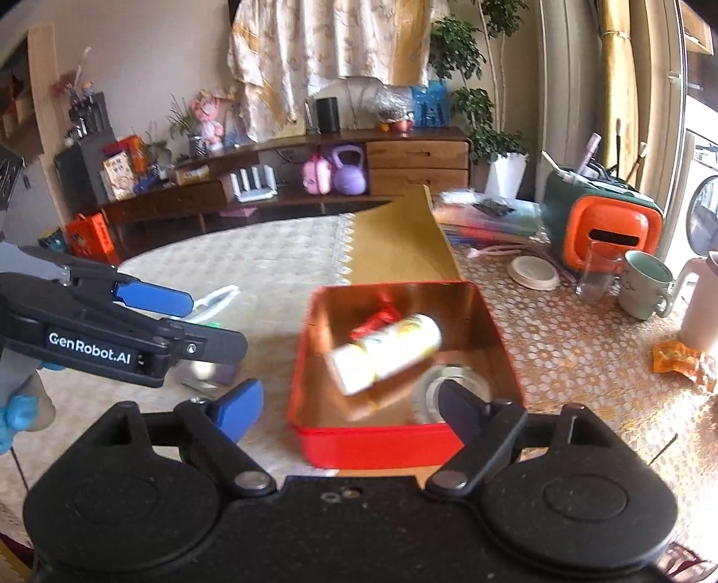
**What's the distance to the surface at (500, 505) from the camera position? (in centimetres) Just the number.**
4.6

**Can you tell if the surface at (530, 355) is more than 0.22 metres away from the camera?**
Yes.

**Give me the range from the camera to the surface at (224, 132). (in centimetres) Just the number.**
184.6

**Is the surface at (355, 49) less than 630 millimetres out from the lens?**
No.

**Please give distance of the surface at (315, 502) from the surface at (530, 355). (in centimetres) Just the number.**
36.2

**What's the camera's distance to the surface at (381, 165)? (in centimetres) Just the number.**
157.8

